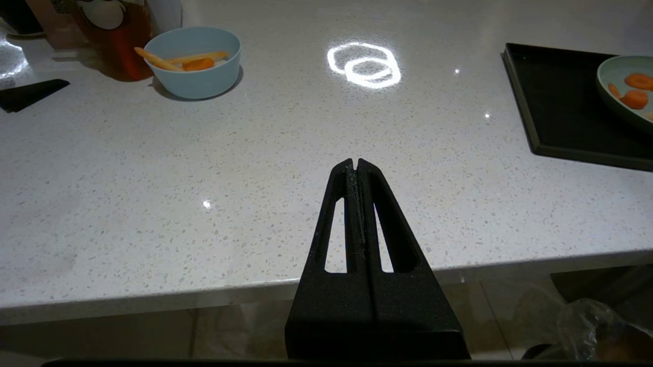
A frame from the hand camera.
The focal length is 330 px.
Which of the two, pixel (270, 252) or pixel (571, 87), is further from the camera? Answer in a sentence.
Pixel (571, 87) is farther.
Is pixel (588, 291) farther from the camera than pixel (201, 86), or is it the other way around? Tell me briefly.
pixel (588, 291)
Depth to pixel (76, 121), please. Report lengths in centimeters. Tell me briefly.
36.7cm.
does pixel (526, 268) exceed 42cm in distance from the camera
no
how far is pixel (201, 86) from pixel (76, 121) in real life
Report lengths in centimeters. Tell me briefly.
Somewhere around 14.2cm.
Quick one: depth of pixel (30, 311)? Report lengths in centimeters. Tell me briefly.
24.3cm or so.
